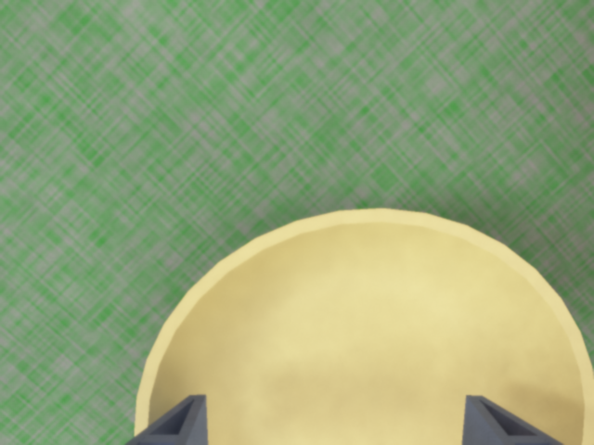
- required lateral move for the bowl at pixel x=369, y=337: Right.
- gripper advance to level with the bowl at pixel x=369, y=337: 1.6 centimeters.
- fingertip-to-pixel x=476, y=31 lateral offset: Right: 3.6 centimeters.
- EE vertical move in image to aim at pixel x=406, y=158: Up.
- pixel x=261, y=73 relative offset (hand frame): Left: 1.9 centimeters, up: 8.7 centimeters and forward: 2.1 centimeters.
